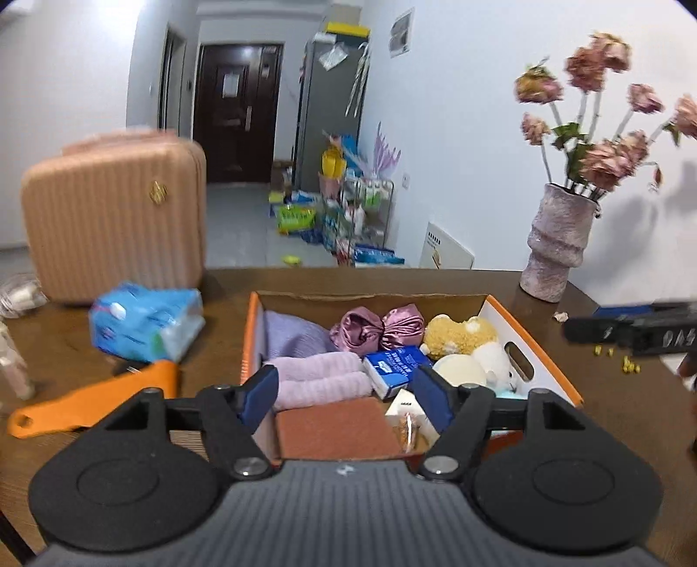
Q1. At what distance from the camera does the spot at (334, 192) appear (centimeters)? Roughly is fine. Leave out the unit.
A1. 254

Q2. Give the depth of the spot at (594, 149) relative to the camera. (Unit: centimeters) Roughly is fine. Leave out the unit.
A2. 35

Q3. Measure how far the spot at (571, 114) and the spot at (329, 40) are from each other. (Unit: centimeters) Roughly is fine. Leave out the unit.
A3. 246

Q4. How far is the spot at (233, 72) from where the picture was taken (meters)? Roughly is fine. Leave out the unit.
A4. 3.52

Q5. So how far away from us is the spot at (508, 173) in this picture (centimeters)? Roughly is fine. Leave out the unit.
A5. 101

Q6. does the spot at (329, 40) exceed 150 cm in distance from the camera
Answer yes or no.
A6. Yes.

